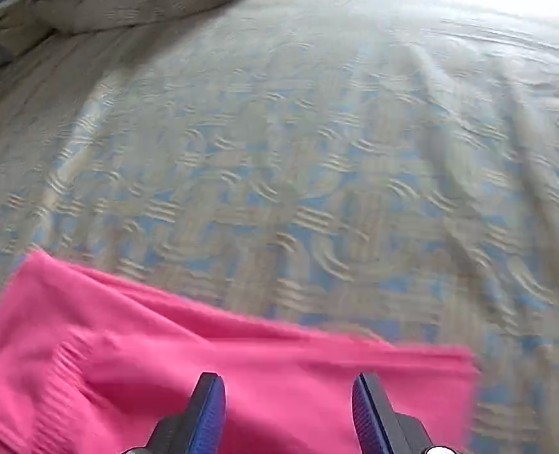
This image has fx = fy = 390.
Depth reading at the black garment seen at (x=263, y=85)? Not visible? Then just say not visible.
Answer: not visible
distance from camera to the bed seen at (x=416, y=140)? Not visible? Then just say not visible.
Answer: 310 millimetres
